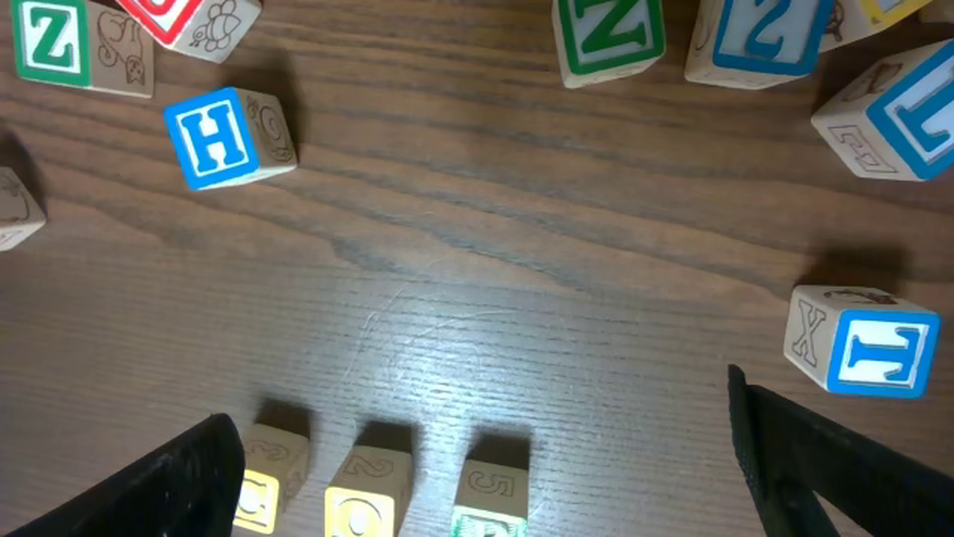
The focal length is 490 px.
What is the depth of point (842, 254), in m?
0.181
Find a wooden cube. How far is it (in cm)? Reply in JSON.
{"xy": [368, 490], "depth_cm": 19.9}
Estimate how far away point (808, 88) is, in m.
0.170
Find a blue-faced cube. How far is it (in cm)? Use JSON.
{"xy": [862, 334], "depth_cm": 15.7}
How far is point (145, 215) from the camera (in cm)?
21.5
